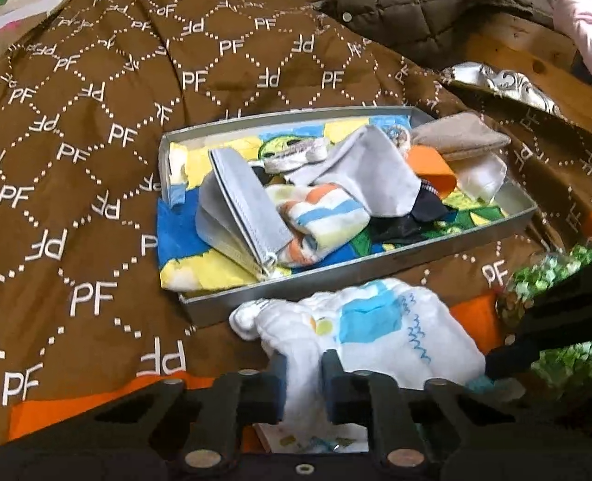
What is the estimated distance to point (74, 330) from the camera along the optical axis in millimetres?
186

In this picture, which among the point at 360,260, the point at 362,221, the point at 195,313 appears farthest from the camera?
the point at 362,221

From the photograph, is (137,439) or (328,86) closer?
(137,439)

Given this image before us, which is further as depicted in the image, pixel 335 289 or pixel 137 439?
pixel 335 289

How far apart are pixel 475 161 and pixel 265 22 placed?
1.152 ft

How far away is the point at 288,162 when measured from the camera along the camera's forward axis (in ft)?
1.067

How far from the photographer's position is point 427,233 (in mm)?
320

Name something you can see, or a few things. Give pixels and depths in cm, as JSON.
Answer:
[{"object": "brown bedspread", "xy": [46, 179], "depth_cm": 25.0}, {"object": "white cloth", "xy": [375, 331], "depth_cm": 18.7}]

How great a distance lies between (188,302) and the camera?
0.218m

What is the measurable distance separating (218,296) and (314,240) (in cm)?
8.9

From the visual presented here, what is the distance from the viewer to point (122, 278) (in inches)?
9.09

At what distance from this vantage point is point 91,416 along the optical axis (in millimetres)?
65

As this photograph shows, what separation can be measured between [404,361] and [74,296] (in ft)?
0.712

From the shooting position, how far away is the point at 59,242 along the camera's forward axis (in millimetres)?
222

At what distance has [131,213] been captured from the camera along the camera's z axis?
0.972ft

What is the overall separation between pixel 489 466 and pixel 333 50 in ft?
1.728

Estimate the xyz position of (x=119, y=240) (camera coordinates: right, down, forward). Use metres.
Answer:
(-0.145, -0.003, 0.259)

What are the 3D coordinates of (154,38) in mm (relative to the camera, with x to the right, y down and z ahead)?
(-199, -290, 399)
